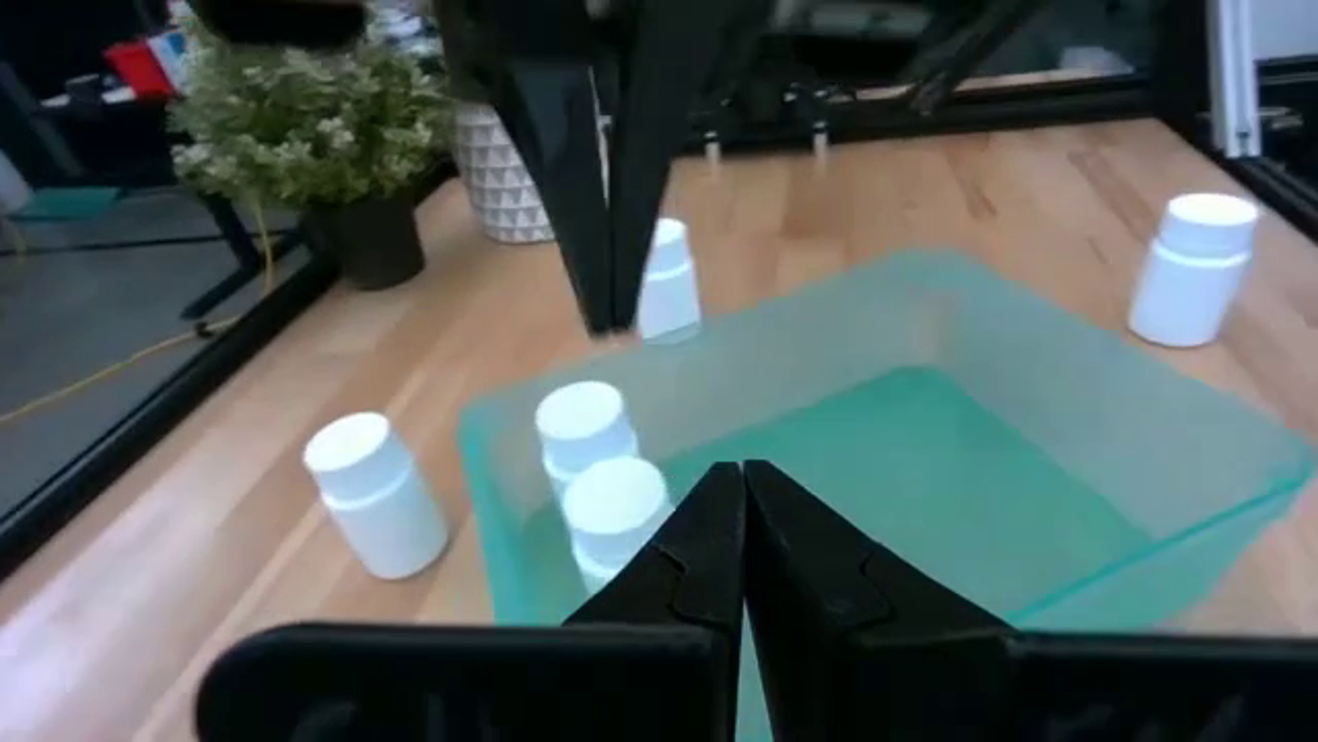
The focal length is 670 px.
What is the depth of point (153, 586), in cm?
31.5
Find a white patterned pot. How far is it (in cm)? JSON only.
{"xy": [501, 192], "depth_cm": 54.2}
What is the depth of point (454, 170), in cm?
74.4
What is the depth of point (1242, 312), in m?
0.363
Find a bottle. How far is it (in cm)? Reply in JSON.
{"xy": [1201, 250], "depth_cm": 31.7}
